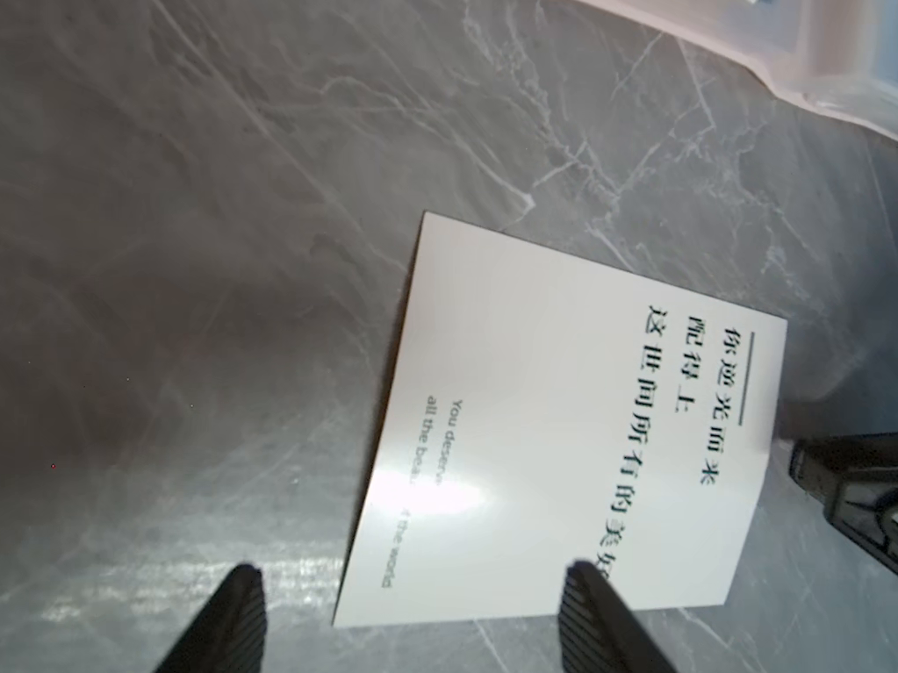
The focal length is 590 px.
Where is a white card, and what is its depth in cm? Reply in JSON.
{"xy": [579, 414], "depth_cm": 16.4}
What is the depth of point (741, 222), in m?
0.186
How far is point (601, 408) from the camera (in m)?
0.167
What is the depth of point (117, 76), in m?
0.108
